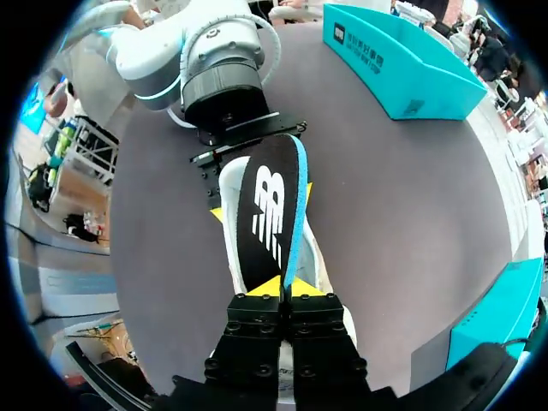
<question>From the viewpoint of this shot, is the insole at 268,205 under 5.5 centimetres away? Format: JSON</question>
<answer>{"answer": false}</answer>
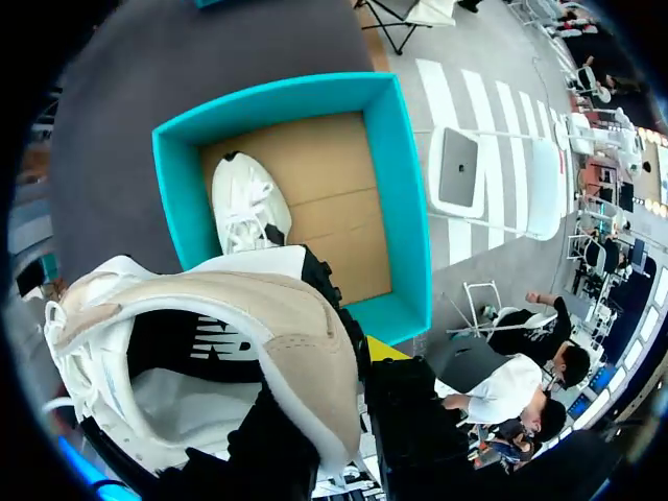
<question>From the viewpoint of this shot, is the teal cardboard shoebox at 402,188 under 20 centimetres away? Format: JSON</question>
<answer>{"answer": false}</answer>
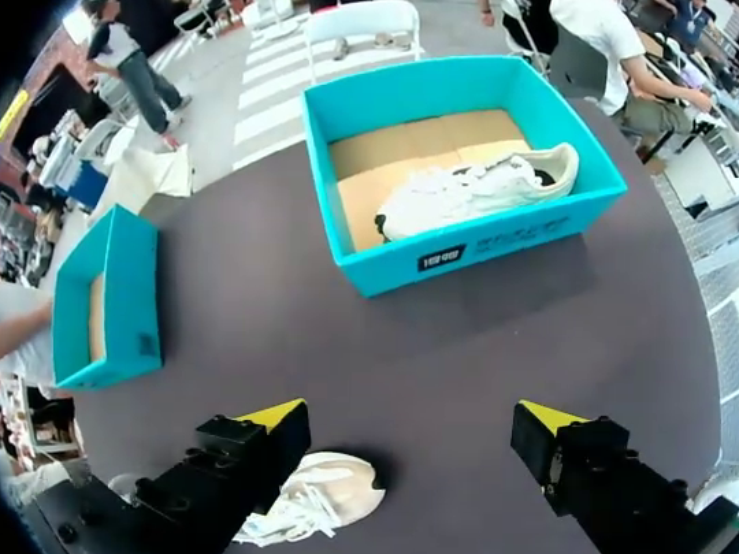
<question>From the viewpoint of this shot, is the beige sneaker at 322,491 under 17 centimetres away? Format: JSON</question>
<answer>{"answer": false}</answer>
